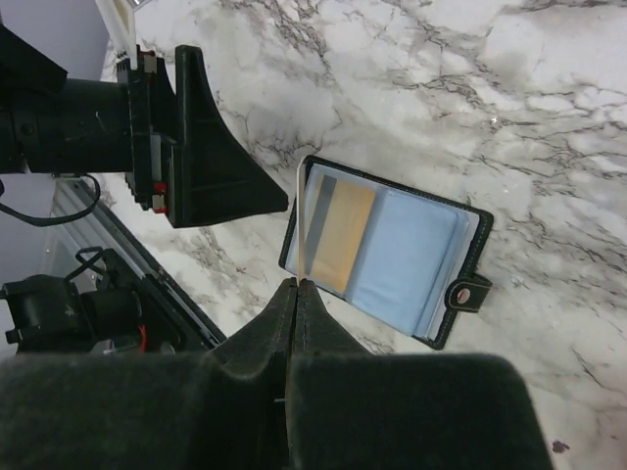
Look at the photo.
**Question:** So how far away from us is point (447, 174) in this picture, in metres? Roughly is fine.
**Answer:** Along the camera's viewing axis, point (447, 174) is 0.27 metres out.

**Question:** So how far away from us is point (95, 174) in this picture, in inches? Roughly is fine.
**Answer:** The distance between the lens and point (95, 174) is 22 inches.

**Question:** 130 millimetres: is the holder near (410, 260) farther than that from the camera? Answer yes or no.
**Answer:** Yes.

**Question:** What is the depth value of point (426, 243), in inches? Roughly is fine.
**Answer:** The range from the camera to point (426, 243) is 11 inches.

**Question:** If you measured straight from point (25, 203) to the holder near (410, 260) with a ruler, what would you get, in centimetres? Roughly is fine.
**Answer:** Between point (25, 203) and the holder near (410, 260), the distance is 64 centimetres.

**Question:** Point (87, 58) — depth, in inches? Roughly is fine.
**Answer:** The range from the camera to point (87, 58) is 22 inches.

